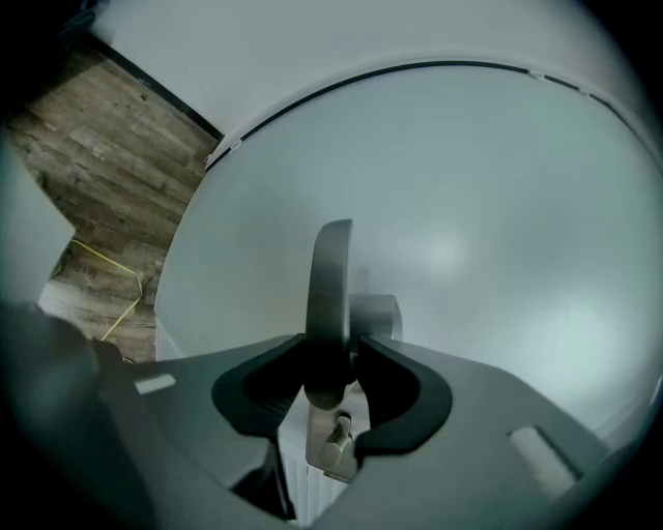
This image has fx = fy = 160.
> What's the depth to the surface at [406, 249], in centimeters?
17.7 cm
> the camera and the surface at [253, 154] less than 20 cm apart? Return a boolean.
false
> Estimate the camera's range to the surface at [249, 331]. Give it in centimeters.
24.9 cm
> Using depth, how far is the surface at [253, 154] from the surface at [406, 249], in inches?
23.5 in
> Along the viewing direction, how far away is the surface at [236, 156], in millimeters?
543 mm
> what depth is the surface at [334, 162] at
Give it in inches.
10.8 in
